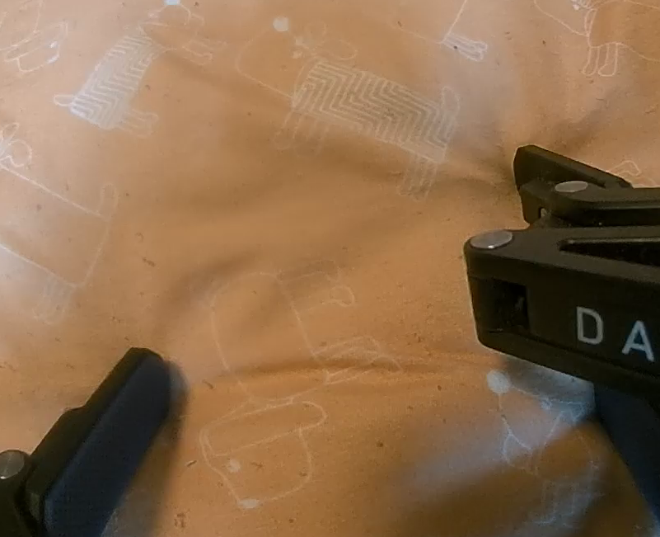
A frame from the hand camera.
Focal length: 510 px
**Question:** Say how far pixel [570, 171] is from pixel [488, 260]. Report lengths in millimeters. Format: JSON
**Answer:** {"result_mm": 39}

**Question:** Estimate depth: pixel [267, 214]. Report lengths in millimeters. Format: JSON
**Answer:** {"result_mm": 120}

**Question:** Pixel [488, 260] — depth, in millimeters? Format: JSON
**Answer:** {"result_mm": 81}

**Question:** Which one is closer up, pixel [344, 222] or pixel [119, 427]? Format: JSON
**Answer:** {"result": "pixel [119, 427]"}

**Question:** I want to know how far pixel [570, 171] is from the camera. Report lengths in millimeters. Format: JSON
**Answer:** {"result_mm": 101}

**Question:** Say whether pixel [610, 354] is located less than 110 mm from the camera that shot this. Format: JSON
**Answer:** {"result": true}

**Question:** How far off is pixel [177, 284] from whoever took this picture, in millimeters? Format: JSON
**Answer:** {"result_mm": 116}

